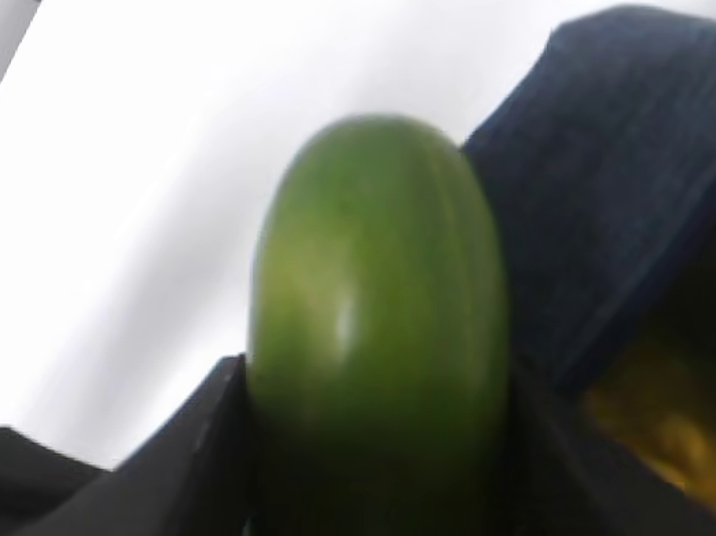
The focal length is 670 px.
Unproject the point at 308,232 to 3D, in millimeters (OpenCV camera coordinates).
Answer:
(-7, -5, 95)

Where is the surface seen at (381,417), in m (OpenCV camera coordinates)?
(0.003, 0.020, 0.089)

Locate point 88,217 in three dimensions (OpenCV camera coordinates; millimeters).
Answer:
(-187, -35, 477)

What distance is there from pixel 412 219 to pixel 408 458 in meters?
0.032

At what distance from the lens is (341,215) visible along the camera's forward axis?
0.093m

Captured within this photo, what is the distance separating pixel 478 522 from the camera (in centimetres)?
9.7

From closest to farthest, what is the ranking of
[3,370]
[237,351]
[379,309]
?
[379,309] → [237,351] → [3,370]

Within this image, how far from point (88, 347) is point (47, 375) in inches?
1.66

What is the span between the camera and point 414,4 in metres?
0.376

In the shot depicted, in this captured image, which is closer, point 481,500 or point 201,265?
point 481,500

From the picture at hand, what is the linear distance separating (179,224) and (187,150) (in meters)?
0.050

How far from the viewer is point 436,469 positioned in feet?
0.301

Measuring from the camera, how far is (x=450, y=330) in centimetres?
9.1

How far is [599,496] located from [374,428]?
29 mm

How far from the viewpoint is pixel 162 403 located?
414 mm

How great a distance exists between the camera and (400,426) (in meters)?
0.090

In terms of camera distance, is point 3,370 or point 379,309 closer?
point 379,309

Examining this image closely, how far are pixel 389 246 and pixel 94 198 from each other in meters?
0.433

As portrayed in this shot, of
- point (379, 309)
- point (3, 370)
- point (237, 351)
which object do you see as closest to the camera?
point (379, 309)

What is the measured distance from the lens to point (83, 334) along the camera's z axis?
46.1cm

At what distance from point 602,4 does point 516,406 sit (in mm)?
285

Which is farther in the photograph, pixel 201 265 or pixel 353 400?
pixel 201 265

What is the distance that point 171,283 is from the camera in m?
0.429
